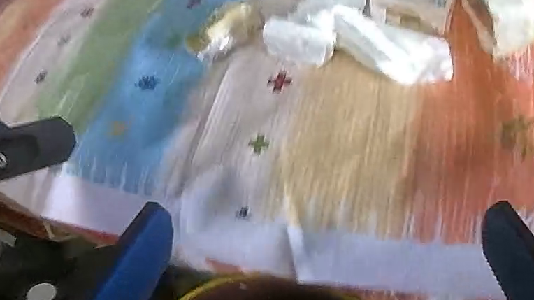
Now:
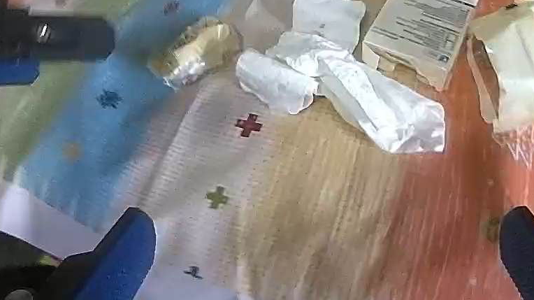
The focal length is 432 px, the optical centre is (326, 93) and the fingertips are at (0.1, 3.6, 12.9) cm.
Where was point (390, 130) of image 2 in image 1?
[405, 66]
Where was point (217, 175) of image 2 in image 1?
[255, 126]
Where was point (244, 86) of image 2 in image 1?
[271, 50]
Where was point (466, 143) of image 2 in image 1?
[472, 68]
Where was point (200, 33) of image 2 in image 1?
[225, 14]
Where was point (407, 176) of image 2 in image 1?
[425, 100]
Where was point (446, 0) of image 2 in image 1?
out of view
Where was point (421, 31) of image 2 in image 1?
out of view
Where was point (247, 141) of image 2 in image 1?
[280, 94]
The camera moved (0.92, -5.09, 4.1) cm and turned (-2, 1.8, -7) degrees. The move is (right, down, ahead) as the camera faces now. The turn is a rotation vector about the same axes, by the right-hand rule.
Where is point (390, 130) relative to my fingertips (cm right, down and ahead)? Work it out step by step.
In image 1: (405, 66)
Lens distortion: small
Without the rotation = (405, 66) rotated by (2, -1.8, 7) degrees = (395, 60)
Disparity in y = 60 - 130 = -70 px
Pixels from centre = 60 - 93 = -33 px
Depth = (focal length × move down - pixels from centre × move ahead) / disparity = (432 × (-5.09) - (-33) × 4.1) / (-70) = (-2198.88 - (-135.3)) / (-70) = -2063.58 / (-70) = 29.5 cm
Right of the camera = (x - centre x) × depth / focal length = (390 - 326) × 29.5 / 432 = 4.4 cm
Down from the camera = (y - centre y) × depth / focal length = (130 - 93) × 29.5 / 432 = 2.5 cm
Offset = (right, down, depth) - fingertips = (4.4, 2.5, 29.5) - (0.1, 3.6, 12.9) = (4.3, -1.1, 16.6) cm
Between the fingers? no
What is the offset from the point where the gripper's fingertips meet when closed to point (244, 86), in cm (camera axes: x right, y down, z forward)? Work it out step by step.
In image 1: (271, 50)
Lens distortion: small
Without the rotation = (271, 50) rotated by (2, -1.8, 7) degrees = (264, 27)
Disparity in y = 27 - 86 = -59 px
Pixels from centre = 27 - 93 = -66 px
Depth = (focal length × move down - pixels from centre × move ahead) / disparity = (432 × (-5.09) - (-66) × 4.1) / (-59) = (-2198.88 - (-270.6)) / (-59) = -1928.28 / (-59) = 32.7 cm
Right of the camera = (x - centre x) × depth / focal length = (244 - 326) × 32.7 / 432 = -6.2 cm
Down from the camera = (y - centre y) × depth / focal length = (86 - 93) × 32.7 / 432 = -0.5 cm
Offset = (right, down, depth) - fingertips = (-6.2, -0.5, 32.7) - (0.1, 3.6, 12.9) = (-6.3, -4.1, 19.8) cm
Between the fingers? no
